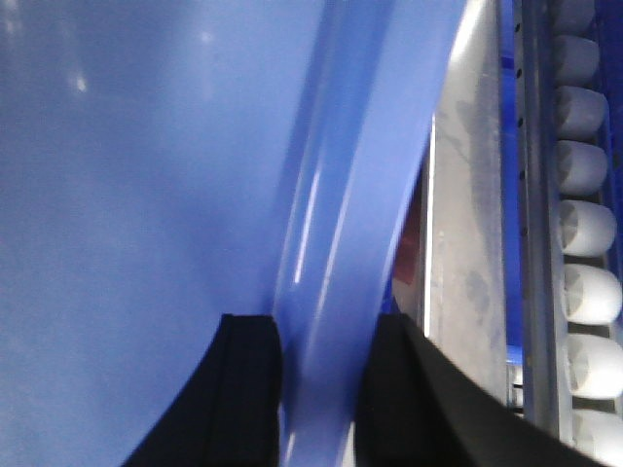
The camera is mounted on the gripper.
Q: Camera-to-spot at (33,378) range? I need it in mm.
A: roughly 159 mm
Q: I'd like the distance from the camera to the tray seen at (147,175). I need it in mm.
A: roughly 168 mm
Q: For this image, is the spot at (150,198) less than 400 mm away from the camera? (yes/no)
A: yes
